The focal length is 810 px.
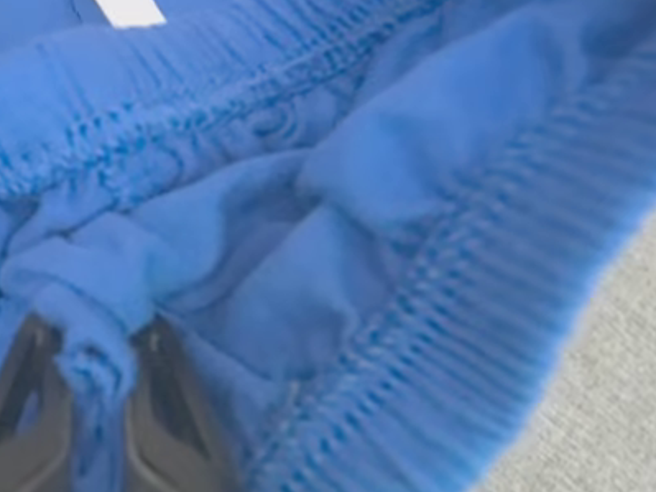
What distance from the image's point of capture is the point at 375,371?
96 millimetres

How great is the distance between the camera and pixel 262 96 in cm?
11.6

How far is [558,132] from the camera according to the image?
0.10 metres

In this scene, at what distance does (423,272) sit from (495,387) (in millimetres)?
14

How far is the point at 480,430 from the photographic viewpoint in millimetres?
94

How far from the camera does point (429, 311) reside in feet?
0.32

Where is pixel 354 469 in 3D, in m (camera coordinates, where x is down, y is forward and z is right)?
(0.024, 0.093, 0.003)

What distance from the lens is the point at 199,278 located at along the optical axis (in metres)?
0.10

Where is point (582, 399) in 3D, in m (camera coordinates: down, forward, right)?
(0.038, 0.228, 0.060)

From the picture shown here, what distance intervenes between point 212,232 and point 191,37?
1.12 inches

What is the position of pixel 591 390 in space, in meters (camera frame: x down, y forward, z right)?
(0.036, 0.229, 0.062)

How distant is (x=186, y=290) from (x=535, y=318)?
0.04m

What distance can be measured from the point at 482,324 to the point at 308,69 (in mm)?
43

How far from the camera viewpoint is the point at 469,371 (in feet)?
0.31

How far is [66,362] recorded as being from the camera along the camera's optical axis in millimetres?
87

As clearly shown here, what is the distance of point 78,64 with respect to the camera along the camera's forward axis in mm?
107
